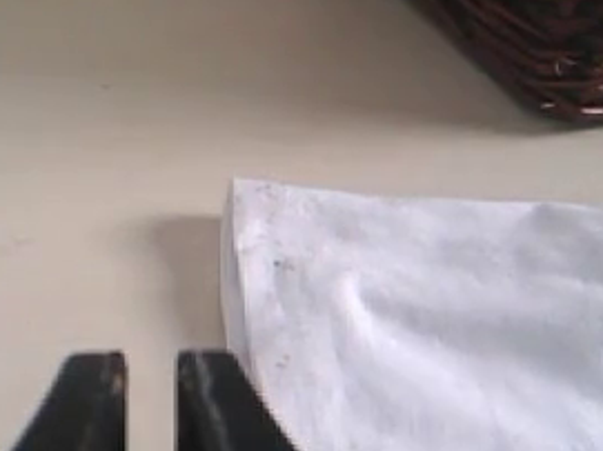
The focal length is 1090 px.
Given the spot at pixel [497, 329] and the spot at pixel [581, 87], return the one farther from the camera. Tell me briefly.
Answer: Looks like the spot at pixel [581, 87].
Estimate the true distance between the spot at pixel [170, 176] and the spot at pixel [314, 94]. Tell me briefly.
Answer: Looks like 9.0 cm.
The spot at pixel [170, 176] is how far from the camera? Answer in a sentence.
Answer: It's roughly 43.5 cm from the lens.
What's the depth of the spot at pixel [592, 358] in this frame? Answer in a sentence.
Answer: Its depth is about 37.6 cm.
